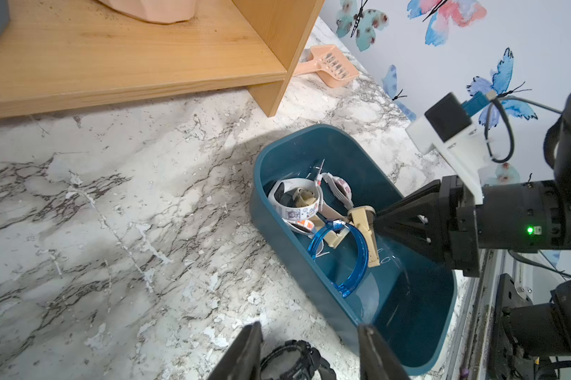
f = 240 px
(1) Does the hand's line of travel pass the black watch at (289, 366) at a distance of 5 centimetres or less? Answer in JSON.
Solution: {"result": false}
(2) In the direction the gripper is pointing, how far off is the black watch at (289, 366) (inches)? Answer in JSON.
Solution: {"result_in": 1.6}
